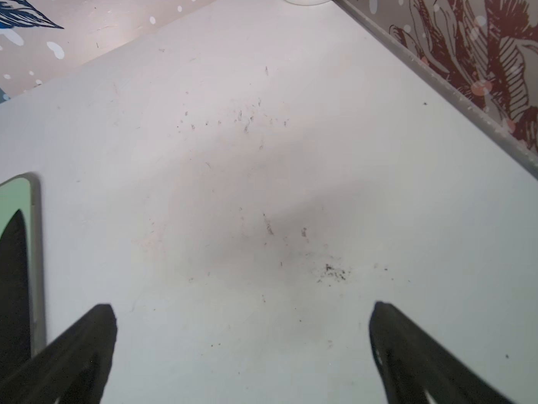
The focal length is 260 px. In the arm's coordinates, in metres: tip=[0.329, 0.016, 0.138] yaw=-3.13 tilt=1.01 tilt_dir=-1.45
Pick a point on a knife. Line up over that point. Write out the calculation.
Knife: at (9, 286)
Where the gripper would land: (270, 330)
Offset right in the image ≈ -0.264 m
Offset up in the image ≈ 0.035 m
Image right, in the arm's axes = (cos(yaw), sin(yaw)) = (cos(-3.13), sin(-3.13)) = (-1.000, -0.012)
Image up, in the arm's axes = (-sin(yaw), cos(yaw)) = (0.012, -1.000)
Move = offset right * image right + offset up * image up = -0.264 * (-1.000, -0.012) + 0.035 * (0.012, -1.000) = (0.264, -0.032) m
Target = tip + move = (0.329, 0.016) + (0.264, -0.032) = (0.593, -0.016) m
Distance to move = sqrt(0.264^2 + (-0.032)^2) = 0.266 m
Lined up before moving (within 0.02 m)? 0.266 >= 0.02, so no
